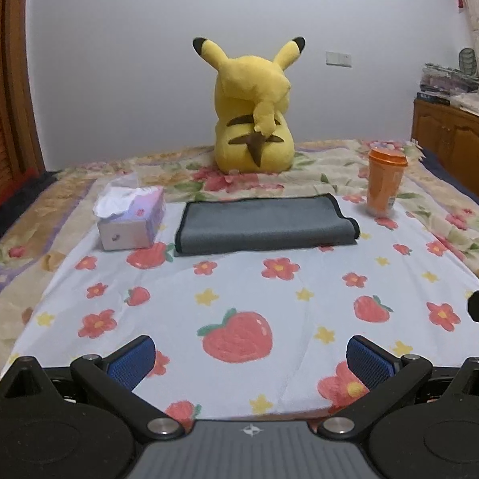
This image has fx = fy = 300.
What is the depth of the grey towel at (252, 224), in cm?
51.8
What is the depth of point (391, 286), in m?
0.390
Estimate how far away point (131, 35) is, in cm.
122.5
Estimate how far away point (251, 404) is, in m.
0.256
